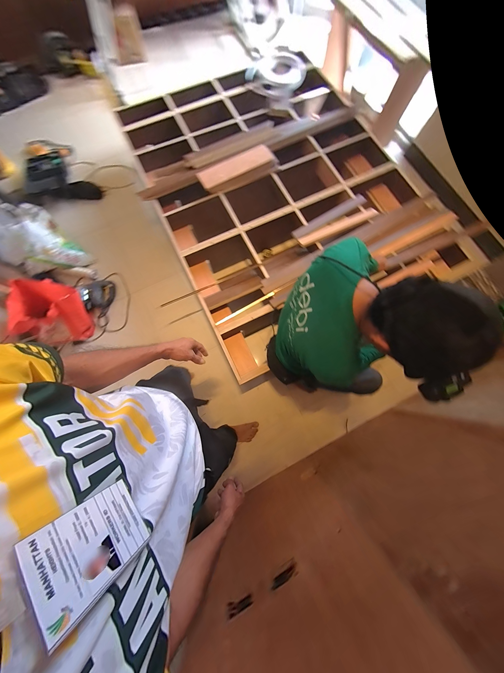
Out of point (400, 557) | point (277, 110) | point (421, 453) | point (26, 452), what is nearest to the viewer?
point (26, 452)

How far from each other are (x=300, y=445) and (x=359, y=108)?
7.830 ft

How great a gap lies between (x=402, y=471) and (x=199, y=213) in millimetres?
1692

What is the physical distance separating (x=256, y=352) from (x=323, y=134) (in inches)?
61.21

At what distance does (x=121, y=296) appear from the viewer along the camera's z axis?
5.012 ft

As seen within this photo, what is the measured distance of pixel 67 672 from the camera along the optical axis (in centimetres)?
12.2

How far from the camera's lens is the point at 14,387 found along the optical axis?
183 millimetres

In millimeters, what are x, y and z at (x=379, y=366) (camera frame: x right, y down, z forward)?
(838, 195, 1422)

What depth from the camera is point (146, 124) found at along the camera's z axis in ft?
4.976

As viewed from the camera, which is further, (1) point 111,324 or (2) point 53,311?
(1) point 111,324

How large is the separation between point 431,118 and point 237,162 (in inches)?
58.82

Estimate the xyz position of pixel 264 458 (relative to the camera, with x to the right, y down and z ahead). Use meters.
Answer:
(0.078, 0.748, 1.323)

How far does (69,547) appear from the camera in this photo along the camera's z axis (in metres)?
0.148

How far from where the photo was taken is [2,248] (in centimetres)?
131.2

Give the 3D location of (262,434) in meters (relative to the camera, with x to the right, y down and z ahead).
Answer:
(0.068, 0.615, 1.358)

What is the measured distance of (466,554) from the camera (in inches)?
18.25

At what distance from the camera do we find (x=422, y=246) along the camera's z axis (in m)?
1.164

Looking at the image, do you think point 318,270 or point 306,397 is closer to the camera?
point 318,270

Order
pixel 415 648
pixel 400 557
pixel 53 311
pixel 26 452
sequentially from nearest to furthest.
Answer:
1. pixel 26 452
2. pixel 415 648
3. pixel 400 557
4. pixel 53 311

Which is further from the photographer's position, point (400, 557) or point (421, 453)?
point (421, 453)

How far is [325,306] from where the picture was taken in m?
0.591

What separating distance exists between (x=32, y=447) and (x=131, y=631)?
0.156 meters

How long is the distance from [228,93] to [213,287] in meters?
1.473
